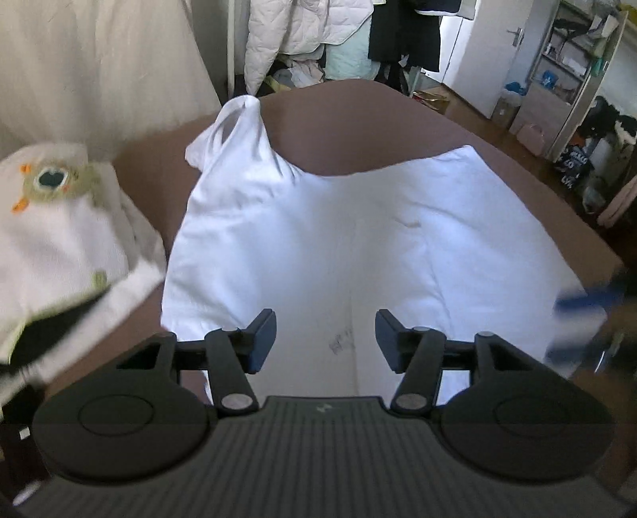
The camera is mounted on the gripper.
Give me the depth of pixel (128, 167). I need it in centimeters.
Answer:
about 48 centimeters
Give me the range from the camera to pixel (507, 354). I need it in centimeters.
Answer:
about 8 centimeters
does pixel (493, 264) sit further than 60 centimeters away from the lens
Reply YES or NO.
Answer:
NO
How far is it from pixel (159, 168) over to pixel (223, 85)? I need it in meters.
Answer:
about 0.68 meters
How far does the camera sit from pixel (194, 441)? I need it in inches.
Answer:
about 2 inches
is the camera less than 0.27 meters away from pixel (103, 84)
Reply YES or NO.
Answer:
NO
